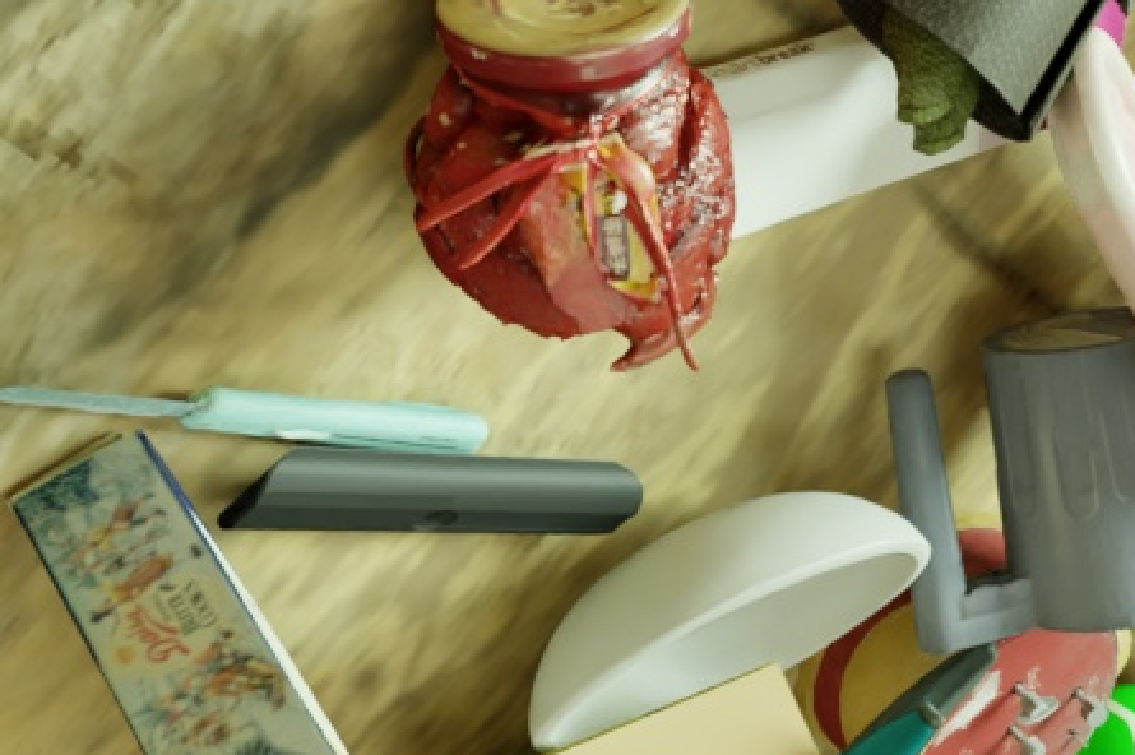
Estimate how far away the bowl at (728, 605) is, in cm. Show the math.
Edges: (532, 688), (930, 545)
Physical span ≈ 14.6 cm
Span in pixels = √((930 - 532)² + (688 - 545)²) = 423 px
Focal length ≈ 2340 px
Distance = focal length × physical span / span in pixels = 2340 × 14.6 / 423 = 80.8 cm
